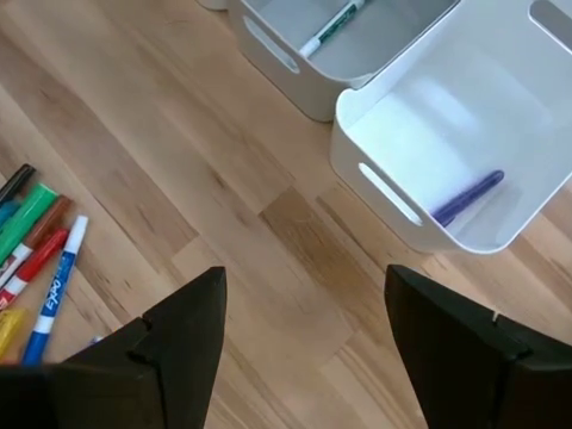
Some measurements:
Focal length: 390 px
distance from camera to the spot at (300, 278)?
0.30 meters
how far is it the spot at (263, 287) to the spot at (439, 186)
0.17 meters
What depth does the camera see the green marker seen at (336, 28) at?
0.34 meters
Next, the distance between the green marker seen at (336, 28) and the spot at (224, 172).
0.16 meters
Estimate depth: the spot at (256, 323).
0.29 meters
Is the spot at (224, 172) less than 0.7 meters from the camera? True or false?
True
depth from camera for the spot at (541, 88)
0.33 meters
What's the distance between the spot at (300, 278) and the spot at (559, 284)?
0.21 meters
